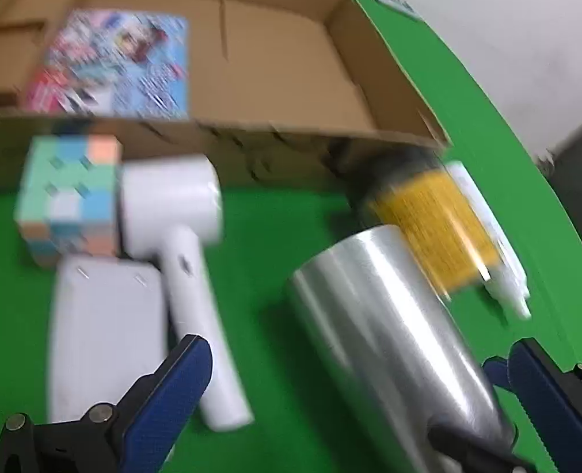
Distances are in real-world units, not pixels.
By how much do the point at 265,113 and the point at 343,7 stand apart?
10.33 inches

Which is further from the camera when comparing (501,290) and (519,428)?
(501,290)

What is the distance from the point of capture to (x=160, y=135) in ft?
0.61

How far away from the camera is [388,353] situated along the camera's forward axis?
0.16 meters

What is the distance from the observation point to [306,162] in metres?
0.24

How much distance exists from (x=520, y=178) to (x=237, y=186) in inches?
18.63

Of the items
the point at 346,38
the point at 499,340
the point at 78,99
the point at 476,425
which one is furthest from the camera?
the point at 346,38

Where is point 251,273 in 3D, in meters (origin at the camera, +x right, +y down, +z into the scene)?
(-0.026, 0.024, 0.228)

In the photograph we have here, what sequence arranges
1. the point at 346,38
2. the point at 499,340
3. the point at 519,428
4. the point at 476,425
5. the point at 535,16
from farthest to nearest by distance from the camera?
1. the point at 535,16
2. the point at 346,38
3. the point at 499,340
4. the point at 519,428
5. the point at 476,425

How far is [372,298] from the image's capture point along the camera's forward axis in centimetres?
17.1

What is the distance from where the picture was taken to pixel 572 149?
5.928 ft

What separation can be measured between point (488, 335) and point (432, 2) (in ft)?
3.59

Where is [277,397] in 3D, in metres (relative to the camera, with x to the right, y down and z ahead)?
(-0.011, 0.093, 0.190)

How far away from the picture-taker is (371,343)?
16.7cm

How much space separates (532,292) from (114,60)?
0.47 meters

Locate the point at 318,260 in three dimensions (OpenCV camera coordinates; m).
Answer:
(0.014, 0.013, 0.184)

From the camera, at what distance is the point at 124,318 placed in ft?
0.52

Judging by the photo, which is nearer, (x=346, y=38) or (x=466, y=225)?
(x=466, y=225)

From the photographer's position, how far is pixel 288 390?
19.5cm

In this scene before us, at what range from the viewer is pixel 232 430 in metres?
0.17

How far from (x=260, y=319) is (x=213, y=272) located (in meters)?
0.04

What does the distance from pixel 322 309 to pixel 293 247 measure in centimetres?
7.7
